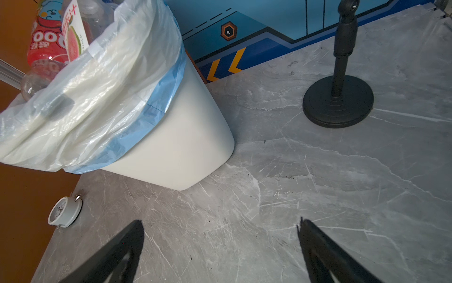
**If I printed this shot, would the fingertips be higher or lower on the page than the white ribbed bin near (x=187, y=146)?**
Lower

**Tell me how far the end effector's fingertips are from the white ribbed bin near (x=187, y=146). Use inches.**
7.2 in

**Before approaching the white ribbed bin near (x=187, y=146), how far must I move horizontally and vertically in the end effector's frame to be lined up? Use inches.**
Left: 2.1 in / down: 1.8 in

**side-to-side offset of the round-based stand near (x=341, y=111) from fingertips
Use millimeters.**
Right: 226 mm

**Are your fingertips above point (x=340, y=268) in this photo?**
Yes

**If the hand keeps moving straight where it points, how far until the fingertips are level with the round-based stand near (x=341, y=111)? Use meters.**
0.216 m

